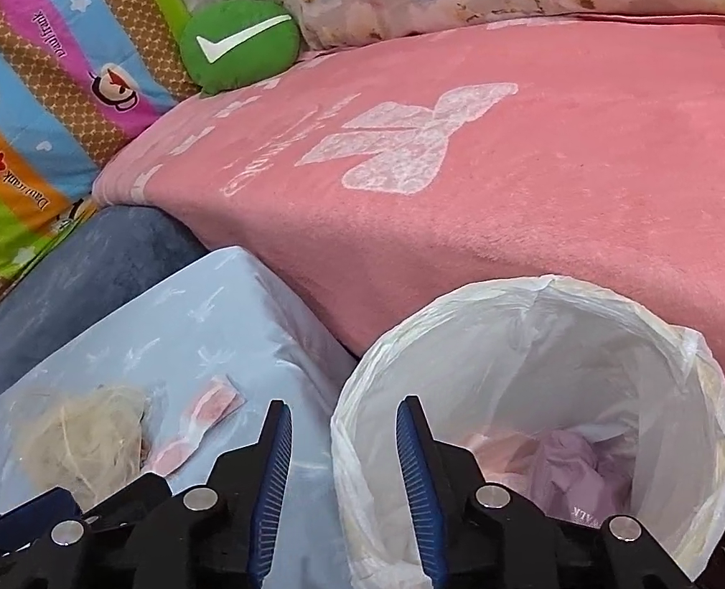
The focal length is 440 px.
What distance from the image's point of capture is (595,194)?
32.2 centimetres

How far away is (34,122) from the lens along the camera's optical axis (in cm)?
81.5

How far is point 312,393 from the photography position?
34.7 centimetres

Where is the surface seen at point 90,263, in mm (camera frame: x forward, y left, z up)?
(772, 543, 66)

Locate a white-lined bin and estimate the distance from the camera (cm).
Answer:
[692,400], 21.5 cm

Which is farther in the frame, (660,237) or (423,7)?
(423,7)

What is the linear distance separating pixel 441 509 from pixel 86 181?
4.077 ft

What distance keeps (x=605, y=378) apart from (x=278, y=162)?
47.2cm

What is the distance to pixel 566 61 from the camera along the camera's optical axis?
1.723 feet

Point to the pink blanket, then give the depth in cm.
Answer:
(591, 228), 29.6 cm

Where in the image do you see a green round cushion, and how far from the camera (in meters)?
(240, 45), 1.080 meters

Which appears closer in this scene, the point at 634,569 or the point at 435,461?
the point at 634,569

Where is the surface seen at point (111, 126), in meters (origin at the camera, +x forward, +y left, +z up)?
(1.002, 0.670, 0.461)

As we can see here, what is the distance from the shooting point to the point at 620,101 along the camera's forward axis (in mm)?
406

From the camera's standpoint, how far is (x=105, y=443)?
0.32m

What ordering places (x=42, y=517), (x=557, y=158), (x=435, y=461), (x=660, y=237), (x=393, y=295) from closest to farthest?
(x=435, y=461) → (x=42, y=517) → (x=660, y=237) → (x=557, y=158) → (x=393, y=295)

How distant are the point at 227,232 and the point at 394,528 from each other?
0.49 m

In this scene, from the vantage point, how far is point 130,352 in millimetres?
460

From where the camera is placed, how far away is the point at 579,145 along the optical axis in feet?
1.23

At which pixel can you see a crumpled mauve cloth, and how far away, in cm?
[577, 465], 31.9 cm

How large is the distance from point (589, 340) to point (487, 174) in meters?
0.18
